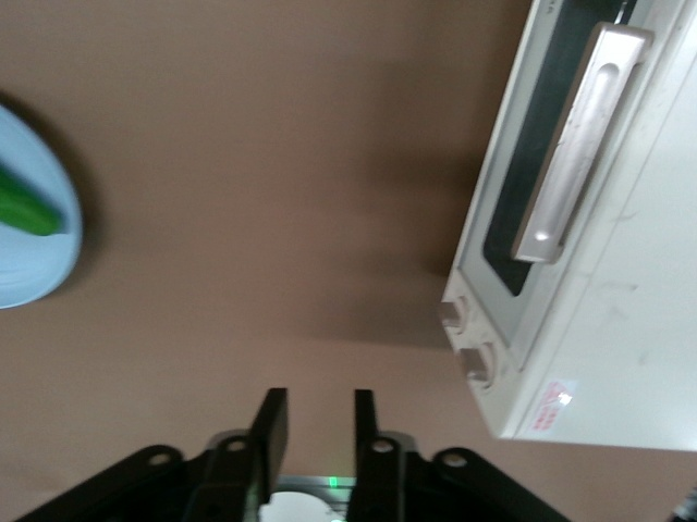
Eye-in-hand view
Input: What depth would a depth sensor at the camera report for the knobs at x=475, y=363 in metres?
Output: 0.343
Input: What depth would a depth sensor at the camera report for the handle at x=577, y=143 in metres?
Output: 0.231
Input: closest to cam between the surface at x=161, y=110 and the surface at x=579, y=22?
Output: surface at x=579, y=22
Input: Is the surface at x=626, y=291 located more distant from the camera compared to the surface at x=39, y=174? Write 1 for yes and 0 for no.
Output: 0
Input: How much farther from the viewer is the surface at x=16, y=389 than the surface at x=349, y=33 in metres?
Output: 0.141
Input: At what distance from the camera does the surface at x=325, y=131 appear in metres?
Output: 0.401
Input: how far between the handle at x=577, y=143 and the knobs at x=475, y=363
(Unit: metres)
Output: 0.189
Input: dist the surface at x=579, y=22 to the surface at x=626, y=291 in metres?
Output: 0.186
